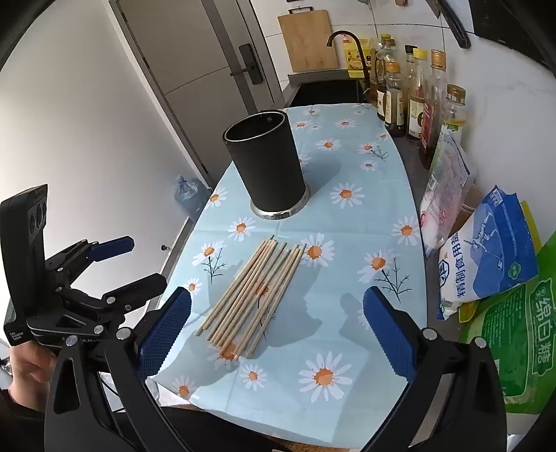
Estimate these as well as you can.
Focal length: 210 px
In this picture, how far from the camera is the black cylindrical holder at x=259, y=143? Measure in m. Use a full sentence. The z-distance from the camera to the black cylindrical holder at x=259, y=143 is 0.281 metres.
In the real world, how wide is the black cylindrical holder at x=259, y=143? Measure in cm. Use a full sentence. The black cylindrical holder at x=259, y=143 has a width of 10.0 centimetres.
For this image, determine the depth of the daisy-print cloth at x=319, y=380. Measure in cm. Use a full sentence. In this image, the depth of the daisy-print cloth at x=319, y=380 is roughly 21.2 centimetres.
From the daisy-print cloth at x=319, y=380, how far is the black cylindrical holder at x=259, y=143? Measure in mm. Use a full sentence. The direct distance between the daisy-print cloth at x=319, y=380 and the black cylindrical holder at x=259, y=143 works out to 323 millimetres.
